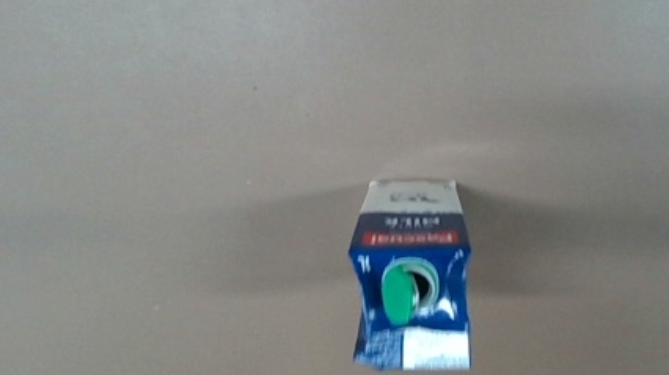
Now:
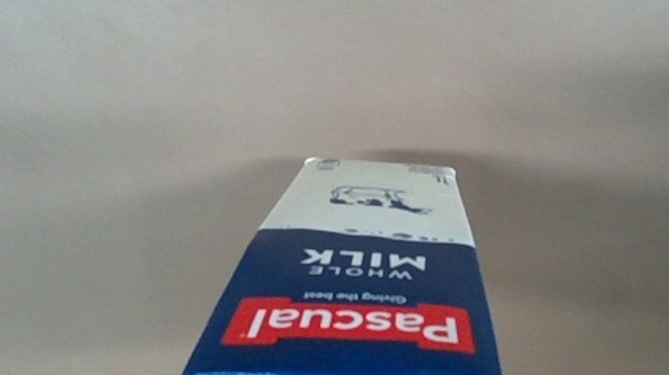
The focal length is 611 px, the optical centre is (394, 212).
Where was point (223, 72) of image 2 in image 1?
[542, 156]
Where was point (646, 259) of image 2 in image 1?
out of view
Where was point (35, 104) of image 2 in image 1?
[410, 167]
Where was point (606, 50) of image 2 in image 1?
out of view
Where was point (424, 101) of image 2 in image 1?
out of view
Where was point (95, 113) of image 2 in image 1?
[449, 176]
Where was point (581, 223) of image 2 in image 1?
out of view
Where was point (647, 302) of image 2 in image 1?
out of view
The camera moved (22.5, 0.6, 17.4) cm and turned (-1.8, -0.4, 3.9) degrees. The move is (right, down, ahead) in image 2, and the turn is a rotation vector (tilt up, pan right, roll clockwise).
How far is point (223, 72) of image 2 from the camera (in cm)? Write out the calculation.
In image 1: (542, 156)
Lens distortion: small
Corrected for the turn = (542, 156) rotated by (1.8, 0.4, -3.9) degrees = (542, 126)
Parallax in x = 542 - 223 = 319 px
Pixels from centre = 542 - 394 = 148 px
Depth = (focal length * move right - pixels from centre * move ahead) / parallax = (611 * 22.5 - 148 * 17.4) / 319 = (13747.5 - 2575.2) / 319 = 11172.3 / 319 = 35.0 cm
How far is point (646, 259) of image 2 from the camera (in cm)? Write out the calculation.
In image 1: out of view, so can't triangulate
Depth by eye ≈ 38.4 cm
